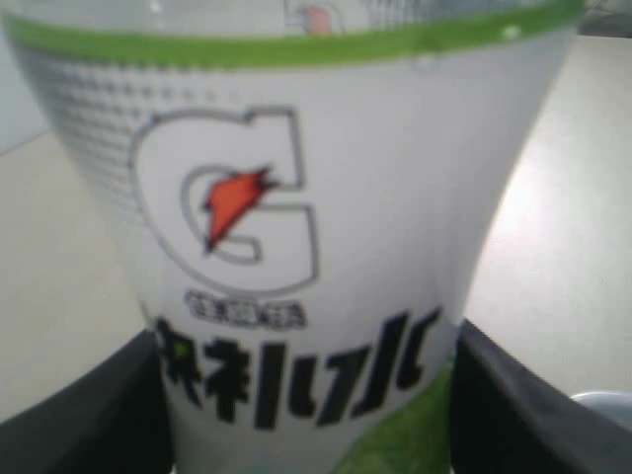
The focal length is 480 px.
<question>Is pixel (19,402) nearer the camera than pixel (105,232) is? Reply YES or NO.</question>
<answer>YES</answer>
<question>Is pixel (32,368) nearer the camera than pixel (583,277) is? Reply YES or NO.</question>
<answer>YES</answer>
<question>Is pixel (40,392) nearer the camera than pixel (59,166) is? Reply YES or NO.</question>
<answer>YES</answer>
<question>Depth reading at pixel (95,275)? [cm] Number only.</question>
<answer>22</answer>
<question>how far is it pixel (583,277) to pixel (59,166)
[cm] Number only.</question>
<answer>30</answer>
